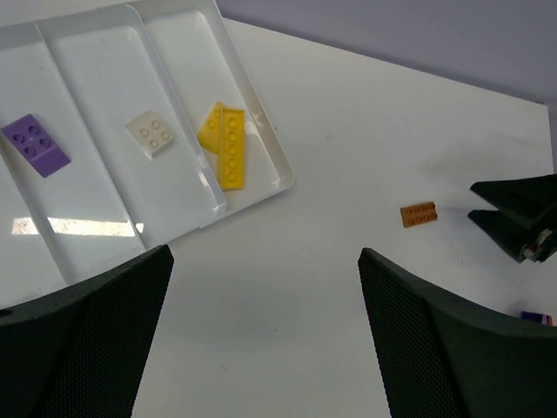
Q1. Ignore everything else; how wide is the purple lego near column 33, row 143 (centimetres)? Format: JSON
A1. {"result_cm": 3.2}

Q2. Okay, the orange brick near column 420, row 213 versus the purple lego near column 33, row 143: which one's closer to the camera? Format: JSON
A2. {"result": "purple lego"}

